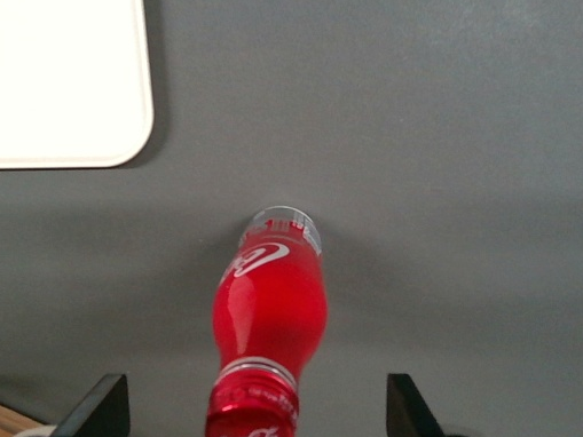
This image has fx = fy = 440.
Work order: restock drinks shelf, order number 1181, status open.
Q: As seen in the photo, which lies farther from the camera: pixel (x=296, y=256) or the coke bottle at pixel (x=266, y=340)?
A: pixel (x=296, y=256)
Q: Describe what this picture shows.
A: A red Coke bottle stands on a plain grey surface between two dark gripper fingers, with the rounded corner of a flat white object at the upper left.
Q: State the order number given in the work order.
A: The order number is 1181.
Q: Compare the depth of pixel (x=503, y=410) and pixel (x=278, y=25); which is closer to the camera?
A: pixel (x=278, y=25)
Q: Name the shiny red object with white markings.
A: a Coke bottle
